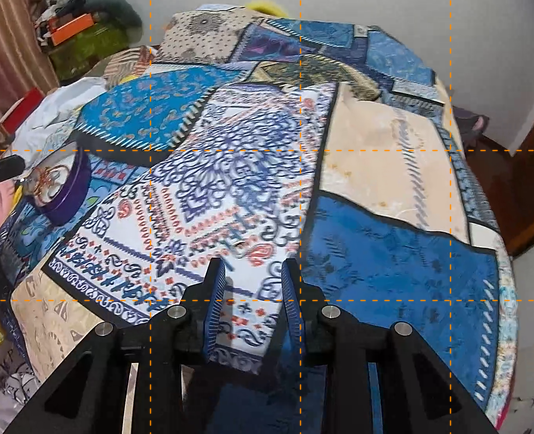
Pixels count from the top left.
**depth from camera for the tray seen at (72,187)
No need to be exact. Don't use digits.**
eight inches

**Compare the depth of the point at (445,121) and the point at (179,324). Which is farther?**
the point at (445,121)

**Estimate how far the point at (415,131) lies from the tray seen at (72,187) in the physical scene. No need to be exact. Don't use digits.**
sixteen inches

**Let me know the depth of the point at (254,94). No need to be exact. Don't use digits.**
eleven inches

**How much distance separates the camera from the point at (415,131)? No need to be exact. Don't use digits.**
ten inches

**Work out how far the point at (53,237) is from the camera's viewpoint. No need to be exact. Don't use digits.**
seven inches

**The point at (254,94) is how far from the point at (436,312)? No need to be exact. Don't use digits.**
twelve inches

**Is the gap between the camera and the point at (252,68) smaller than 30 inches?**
yes

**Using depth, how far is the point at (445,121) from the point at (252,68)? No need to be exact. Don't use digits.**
seventeen inches

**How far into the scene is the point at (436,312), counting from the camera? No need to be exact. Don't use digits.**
five inches

